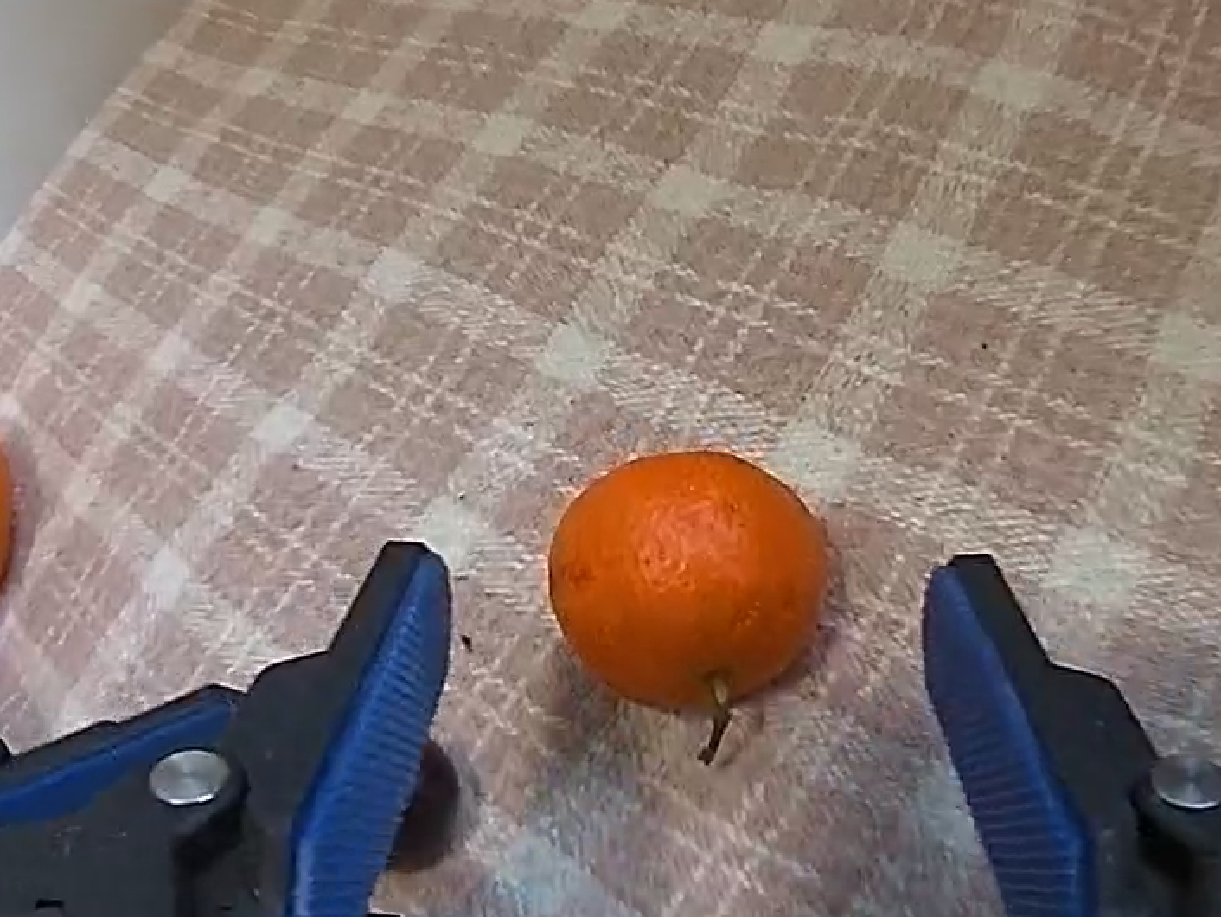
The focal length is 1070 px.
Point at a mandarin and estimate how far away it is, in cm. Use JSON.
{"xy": [689, 578], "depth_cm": 12.8}
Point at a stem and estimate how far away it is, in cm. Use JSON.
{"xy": [720, 711], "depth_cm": 13.7}
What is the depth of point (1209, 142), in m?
0.165
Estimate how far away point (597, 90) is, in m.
0.223
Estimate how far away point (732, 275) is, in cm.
18.5
